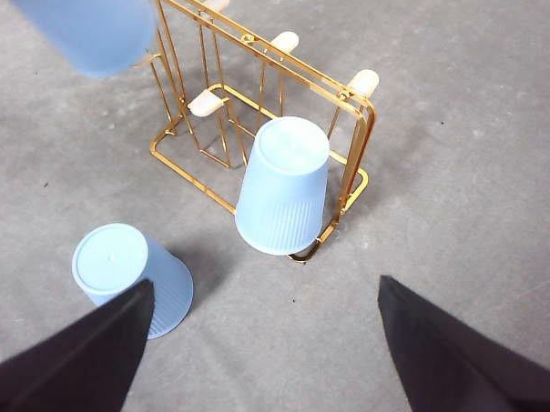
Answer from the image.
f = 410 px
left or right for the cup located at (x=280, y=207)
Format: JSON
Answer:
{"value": "right"}
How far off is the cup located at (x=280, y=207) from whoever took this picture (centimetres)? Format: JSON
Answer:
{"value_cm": 31.2}
